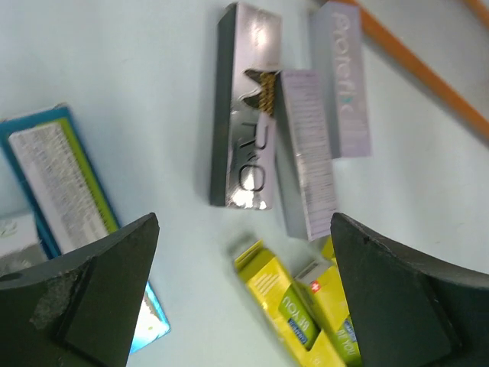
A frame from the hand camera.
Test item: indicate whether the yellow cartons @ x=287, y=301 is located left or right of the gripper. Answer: right
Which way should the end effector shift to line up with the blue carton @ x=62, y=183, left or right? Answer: left
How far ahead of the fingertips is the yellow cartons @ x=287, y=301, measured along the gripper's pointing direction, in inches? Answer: 0.7 in
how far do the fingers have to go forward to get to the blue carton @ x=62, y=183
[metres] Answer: 0.049 m
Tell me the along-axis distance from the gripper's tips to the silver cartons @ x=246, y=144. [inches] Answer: 4.4 in
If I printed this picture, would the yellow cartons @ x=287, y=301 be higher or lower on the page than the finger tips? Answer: lower
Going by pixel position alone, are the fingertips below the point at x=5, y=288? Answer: no
